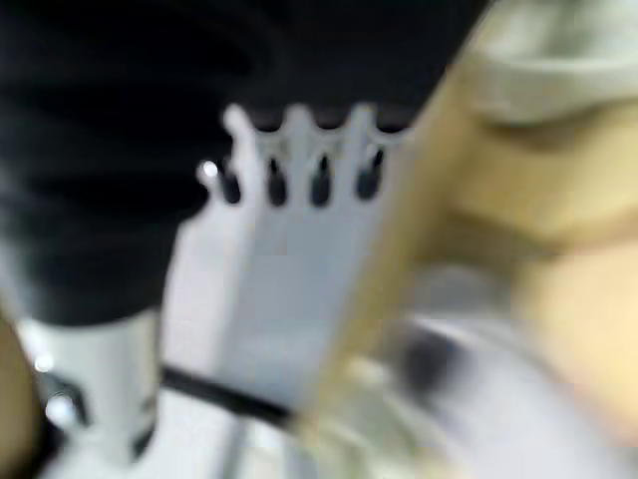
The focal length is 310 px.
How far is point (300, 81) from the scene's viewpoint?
6.7 centimetres

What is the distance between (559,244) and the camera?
140 mm

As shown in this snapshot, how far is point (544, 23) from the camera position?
12.4cm

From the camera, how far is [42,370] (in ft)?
0.310

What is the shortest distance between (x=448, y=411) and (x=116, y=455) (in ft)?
0.505

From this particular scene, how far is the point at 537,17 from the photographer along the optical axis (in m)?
0.124

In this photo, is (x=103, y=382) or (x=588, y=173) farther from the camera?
(x=588, y=173)

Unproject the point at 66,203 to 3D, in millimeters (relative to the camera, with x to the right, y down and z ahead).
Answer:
(-45, -10, 60)

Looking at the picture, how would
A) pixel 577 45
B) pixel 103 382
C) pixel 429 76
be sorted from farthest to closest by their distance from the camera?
1. pixel 577 45
2. pixel 103 382
3. pixel 429 76

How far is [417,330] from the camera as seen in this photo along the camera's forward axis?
0.173 meters

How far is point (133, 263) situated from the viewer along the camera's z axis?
76mm

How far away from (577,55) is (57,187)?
179 millimetres

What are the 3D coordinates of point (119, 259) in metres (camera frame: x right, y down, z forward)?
(-0.043, 0.001, 0.073)

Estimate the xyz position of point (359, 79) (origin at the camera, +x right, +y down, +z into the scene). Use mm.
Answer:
(12, -38, 68)

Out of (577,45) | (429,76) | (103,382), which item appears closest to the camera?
(429,76)

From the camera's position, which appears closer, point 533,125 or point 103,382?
point 103,382

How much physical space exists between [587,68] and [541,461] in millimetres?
168

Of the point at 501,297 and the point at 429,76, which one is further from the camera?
the point at 501,297

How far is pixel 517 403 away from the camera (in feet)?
0.491

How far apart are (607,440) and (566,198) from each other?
0.106 metres

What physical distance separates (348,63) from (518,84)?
113 mm

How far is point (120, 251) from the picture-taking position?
0.235 ft
